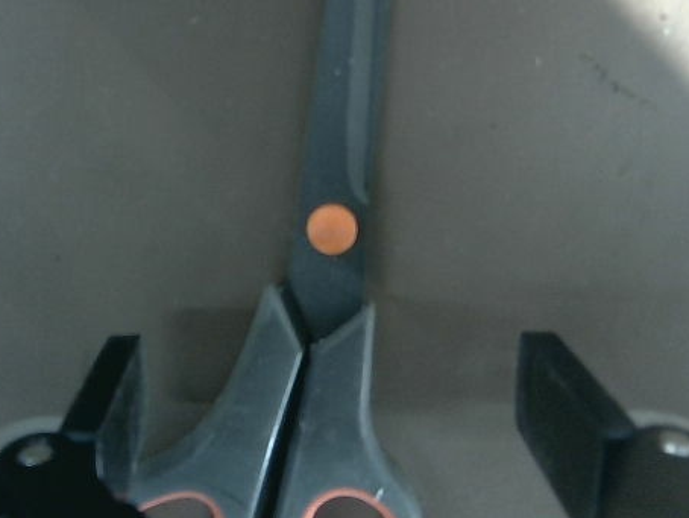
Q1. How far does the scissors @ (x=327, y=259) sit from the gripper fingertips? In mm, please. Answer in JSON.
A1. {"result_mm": 26}

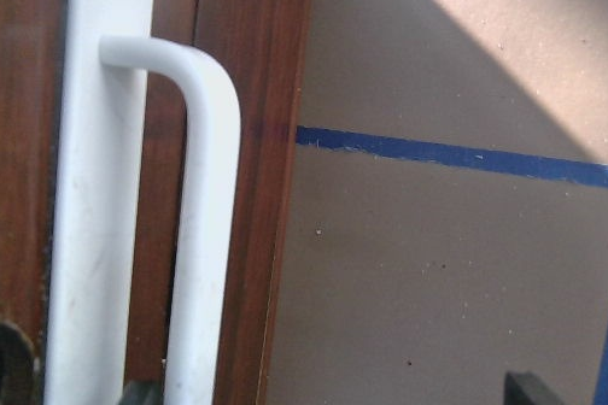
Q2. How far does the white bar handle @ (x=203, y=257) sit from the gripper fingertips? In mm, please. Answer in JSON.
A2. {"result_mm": 65}

